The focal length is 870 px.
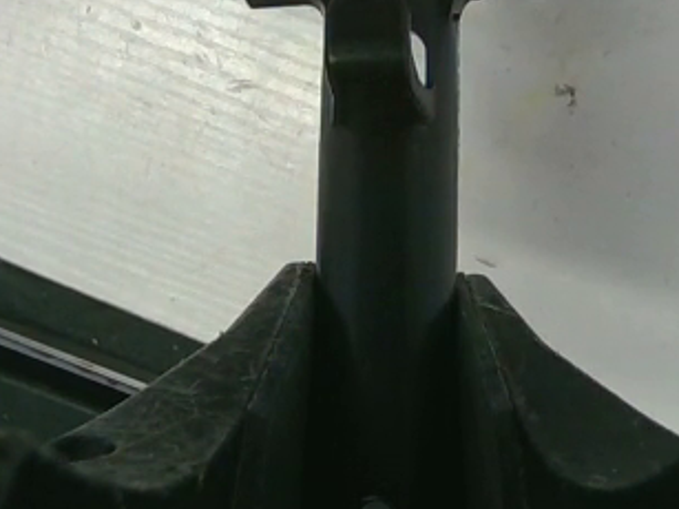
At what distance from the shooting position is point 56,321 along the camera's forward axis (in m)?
0.26

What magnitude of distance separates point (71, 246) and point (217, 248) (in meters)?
0.04

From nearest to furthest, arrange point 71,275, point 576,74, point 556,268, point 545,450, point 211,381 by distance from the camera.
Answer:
point 545,450
point 211,381
point 576,74
point 556,268
point 71,275

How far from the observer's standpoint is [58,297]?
26.0 centimetres

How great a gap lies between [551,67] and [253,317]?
124 mm

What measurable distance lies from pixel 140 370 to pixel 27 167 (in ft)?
0.22

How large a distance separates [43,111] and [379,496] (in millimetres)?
160

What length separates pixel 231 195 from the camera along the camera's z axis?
237 millimetres

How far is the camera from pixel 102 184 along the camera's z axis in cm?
24.2

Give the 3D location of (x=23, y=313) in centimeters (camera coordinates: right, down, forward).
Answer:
(-9.2, 1.7, 26.5)

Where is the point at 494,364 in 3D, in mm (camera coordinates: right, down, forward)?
(18, 12, 99)

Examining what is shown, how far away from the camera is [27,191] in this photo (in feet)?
0.81

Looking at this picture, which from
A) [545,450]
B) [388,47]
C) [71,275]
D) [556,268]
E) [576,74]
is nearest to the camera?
[545,450]

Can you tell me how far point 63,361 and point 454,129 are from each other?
6.85 inches

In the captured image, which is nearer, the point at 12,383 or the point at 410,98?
the point at 410,98

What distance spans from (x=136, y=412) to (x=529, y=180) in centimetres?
15.4

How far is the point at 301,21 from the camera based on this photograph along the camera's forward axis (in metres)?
0.22

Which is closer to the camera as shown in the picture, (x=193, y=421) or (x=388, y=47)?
(x=193, y=421)

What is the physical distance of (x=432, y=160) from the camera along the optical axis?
0.13m

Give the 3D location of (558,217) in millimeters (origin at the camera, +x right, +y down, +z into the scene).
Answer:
(57, -10, 224)

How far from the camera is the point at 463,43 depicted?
211mm

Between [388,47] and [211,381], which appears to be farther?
[388,47]

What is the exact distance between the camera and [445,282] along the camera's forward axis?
0.430 feet
